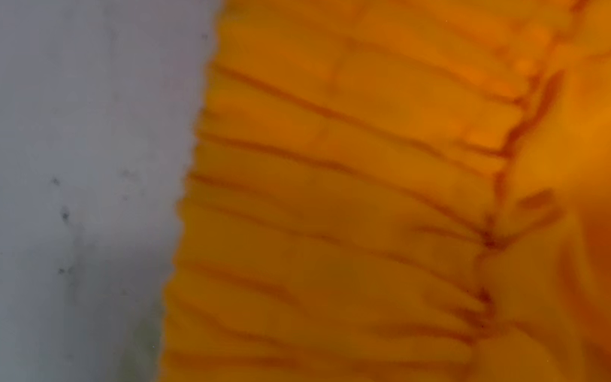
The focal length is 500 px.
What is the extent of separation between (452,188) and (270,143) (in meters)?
0.028

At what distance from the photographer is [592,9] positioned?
72 mm

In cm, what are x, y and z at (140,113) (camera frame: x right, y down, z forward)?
(-2.8, -1.1, 10.0)

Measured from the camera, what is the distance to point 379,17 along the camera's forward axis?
7.5 cm

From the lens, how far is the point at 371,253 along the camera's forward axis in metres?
0.075

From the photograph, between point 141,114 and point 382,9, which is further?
point 141,114

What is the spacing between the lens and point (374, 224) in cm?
7.5

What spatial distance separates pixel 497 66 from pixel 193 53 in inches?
2.09

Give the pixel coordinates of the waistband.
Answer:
[326, 304]

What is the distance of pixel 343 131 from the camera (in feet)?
0.252

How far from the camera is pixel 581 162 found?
0.075 meters

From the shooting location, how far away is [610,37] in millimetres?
72

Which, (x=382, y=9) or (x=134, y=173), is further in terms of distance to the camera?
(x=134, y=173)

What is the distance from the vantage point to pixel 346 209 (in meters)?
0.076

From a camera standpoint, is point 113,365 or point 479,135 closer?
point 479,135

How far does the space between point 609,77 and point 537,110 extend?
0.011 m

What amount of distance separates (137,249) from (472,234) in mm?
60

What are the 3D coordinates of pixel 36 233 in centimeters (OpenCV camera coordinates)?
(-4.7, 0.8, 9.8)
